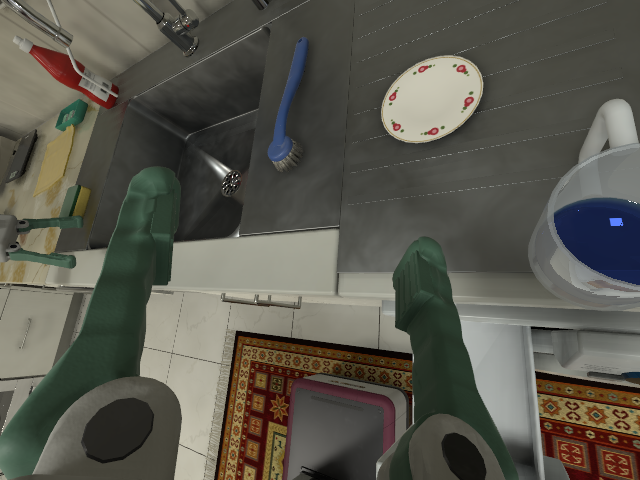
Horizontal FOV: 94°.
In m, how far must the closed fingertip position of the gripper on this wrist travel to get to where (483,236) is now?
0.234

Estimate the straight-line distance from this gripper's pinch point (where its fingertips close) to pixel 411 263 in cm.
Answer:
5.2

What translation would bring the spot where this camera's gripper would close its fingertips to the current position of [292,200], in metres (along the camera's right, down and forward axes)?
(-0.031, -0.054, 0.298)

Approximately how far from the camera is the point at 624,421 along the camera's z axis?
814 millimetres

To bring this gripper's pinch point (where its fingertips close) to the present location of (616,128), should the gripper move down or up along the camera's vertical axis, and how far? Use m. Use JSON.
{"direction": "up", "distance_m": 0.063}

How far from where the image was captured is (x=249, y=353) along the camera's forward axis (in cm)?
150.9

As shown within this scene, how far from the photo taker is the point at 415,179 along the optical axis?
0.346 meters

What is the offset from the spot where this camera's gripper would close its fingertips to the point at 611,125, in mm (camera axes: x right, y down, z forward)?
(187, -66, 45)

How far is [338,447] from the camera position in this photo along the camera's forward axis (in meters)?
0.940

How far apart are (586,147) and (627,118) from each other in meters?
0.057

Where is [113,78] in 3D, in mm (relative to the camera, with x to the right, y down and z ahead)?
(-663, -518, 953)

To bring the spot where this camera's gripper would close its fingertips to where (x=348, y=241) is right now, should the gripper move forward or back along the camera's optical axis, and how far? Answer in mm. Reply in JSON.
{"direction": "forward", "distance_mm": 233}

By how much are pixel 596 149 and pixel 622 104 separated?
54 millimetres

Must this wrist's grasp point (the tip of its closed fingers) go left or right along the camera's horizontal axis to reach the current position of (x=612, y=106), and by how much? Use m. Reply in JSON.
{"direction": "right", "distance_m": 0.189}

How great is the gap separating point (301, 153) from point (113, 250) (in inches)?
15.14

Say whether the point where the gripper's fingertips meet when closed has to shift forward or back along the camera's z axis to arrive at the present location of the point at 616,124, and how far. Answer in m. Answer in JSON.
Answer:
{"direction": "forward", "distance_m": 0.043}

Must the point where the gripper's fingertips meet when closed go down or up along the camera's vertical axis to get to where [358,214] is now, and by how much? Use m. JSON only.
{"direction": "up", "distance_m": 0.028}

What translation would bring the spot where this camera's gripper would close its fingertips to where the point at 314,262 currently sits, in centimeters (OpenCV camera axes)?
(0.2, 3.3, 25.1)

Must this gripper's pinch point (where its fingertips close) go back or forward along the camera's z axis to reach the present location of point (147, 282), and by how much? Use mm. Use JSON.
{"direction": "back", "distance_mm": 52}

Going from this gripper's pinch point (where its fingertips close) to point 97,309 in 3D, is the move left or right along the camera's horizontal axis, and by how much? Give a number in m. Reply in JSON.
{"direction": "left", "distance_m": 0.039}
